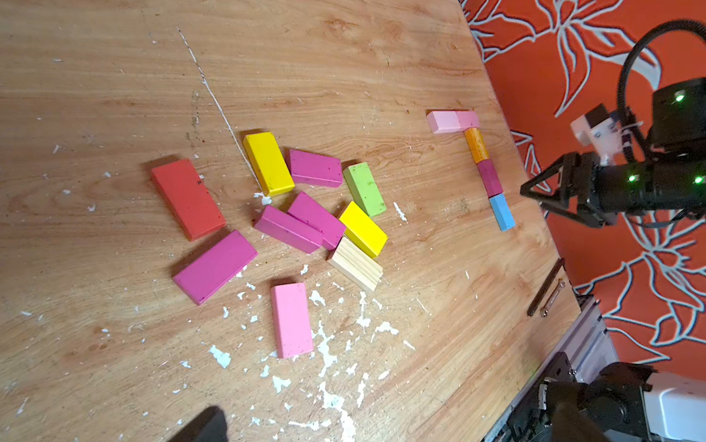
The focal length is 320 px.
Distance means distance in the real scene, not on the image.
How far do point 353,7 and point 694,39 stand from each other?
1.794 feet

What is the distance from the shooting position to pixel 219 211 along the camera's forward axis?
29.4 centimetres

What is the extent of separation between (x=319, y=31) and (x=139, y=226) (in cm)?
31.5

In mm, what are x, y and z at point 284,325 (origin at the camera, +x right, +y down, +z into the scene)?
(-59, 87, 291)

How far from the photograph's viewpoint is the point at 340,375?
317 millimetres

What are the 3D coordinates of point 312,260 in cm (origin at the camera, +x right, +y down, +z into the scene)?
(-4.0, 3.9, 33.9)

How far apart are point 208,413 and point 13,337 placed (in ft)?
0.705

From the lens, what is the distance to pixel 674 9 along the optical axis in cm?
49.1

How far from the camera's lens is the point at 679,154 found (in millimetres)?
310

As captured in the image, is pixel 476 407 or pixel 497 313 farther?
pixel 497 313

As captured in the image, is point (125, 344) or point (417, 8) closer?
point (125, 344)

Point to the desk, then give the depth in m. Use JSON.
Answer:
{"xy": [70, 83], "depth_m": 0.281}

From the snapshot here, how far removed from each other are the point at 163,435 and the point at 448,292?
32.7 centimetres

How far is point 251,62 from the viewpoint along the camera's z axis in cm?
37.3

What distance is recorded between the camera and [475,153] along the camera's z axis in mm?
544

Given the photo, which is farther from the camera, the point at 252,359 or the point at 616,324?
the point at 616,324

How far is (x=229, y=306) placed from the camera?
0.941 ft

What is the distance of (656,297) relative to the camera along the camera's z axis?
1.850ft
